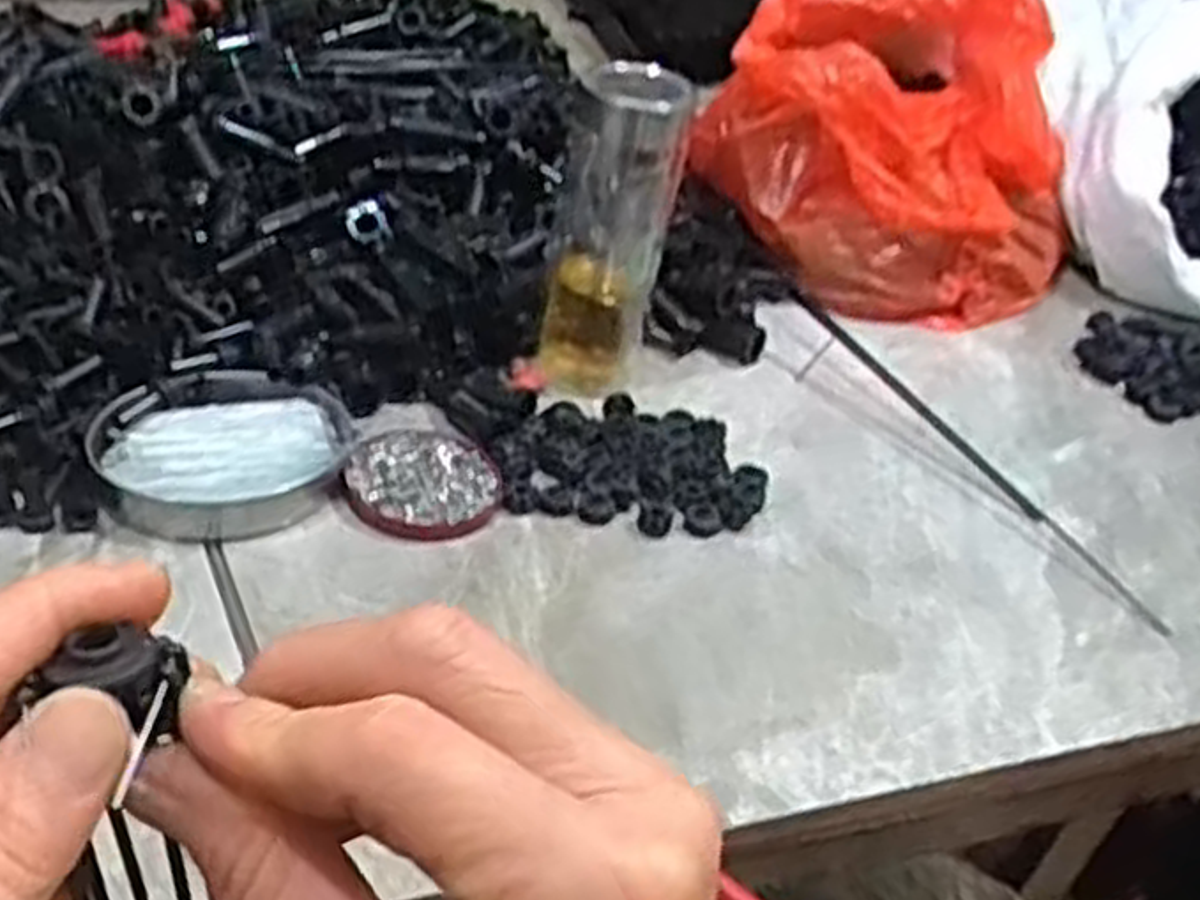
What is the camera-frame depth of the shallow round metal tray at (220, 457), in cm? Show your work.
Edge pixels: (85, 440), (354, 440)
Real size parallel to the image plane ≈ 13.9 cm
Size in pixels = 354 − 85 = 269 px
Focal length ≈ 1330 px
Depth = focal length × real size / size in pixels = 1330 × 13.9 / 269 = 68.7 cm
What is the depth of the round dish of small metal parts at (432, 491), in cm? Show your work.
Edge pixels: (340, 484), (503, 484)
Real size parallel to the image plane ≈ 8.6 cm
Size in pixels = 503 − 340 = 163 px
Depth = focal length × real size / size in pixels = 1330 × 8.6 / 163 = 70.2 cm
